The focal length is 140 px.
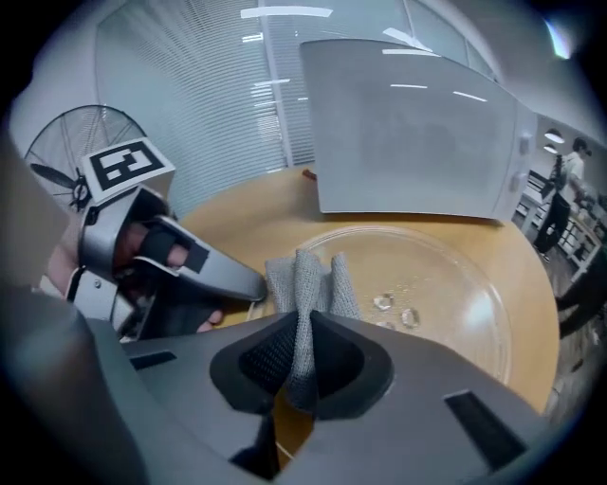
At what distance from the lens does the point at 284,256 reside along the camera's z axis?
0.192 meters

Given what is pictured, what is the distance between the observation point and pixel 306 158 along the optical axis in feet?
2.552

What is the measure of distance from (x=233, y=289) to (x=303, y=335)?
0.213ft

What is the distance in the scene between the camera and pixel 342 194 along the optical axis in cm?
20.1

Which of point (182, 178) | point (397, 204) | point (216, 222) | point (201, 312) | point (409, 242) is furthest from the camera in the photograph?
point (182, 178)

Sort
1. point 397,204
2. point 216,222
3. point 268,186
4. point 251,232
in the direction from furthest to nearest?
point 268,186 > point 216,222 > point 251,232 > point 397,204

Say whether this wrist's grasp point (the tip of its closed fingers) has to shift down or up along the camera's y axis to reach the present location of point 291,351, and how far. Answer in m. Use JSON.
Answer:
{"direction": "down", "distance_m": 0.025}

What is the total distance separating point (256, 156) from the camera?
0.714m

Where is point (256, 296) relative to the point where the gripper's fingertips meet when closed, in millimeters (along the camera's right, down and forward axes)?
(-37, -4, 17)

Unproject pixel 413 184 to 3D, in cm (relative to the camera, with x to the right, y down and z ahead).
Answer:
(16.0, -8.6, 17.0)

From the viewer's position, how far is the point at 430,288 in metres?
0.114

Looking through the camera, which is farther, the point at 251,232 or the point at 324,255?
the point at 251,232

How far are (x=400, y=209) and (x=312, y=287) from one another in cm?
19.4

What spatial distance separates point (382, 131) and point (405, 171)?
0.064m

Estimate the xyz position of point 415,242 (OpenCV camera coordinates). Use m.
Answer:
(0.146, -0.001, 0.161)

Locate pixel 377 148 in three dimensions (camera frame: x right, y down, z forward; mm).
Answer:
(94, -122, 152)

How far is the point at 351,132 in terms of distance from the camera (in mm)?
146

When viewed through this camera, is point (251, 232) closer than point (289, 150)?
Yes

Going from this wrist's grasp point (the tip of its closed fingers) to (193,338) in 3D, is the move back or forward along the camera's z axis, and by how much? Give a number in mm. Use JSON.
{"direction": "back", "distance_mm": 55}

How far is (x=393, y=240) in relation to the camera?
17.2 centimetres

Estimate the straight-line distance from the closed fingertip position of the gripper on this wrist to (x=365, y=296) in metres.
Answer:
0.068

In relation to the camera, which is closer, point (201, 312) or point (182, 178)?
point (201, 312)

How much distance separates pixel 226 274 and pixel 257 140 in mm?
839

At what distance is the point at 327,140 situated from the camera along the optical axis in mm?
158

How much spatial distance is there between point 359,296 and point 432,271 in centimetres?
9.1

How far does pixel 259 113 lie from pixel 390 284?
3.032 feet

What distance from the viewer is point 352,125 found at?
14.1cm
